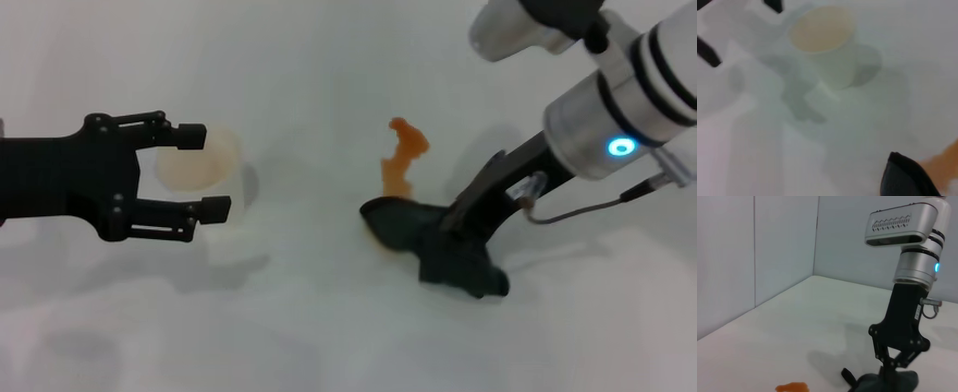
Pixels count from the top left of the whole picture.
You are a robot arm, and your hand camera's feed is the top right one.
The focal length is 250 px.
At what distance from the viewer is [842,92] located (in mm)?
327

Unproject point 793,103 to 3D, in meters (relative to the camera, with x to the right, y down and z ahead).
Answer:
(-0.050, 0.006, 0.338)

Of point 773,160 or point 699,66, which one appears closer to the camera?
point 773,160

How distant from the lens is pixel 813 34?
30.7 centimetres

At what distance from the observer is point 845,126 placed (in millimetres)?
300

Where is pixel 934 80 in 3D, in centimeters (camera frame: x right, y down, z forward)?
(12.7, -2.2, 30.3)

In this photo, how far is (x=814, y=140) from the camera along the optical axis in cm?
30.0

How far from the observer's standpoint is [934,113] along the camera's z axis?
28.2 cm

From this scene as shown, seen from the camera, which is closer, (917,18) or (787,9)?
(917,18)

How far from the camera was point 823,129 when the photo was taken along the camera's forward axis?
30.6 centimetres

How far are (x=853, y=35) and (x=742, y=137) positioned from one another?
0.20 m

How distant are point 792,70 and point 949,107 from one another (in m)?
0.22

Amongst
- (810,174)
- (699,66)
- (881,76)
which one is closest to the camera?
(810,174)

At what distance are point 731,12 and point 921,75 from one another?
1.247ft

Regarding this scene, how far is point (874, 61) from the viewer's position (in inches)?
13.39

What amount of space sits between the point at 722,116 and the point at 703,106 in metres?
0.04

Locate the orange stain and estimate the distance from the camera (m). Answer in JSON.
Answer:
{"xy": [943, 163], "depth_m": 0.249}

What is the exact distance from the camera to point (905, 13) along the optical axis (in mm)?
372
